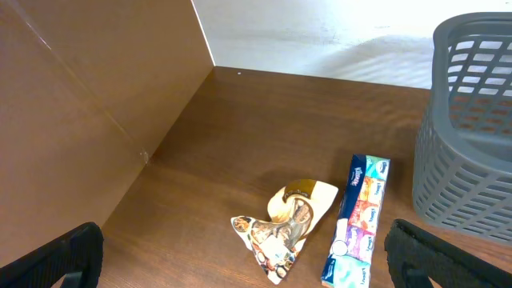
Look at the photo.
the beige snack packet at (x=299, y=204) from gripper fingertips:
17 in
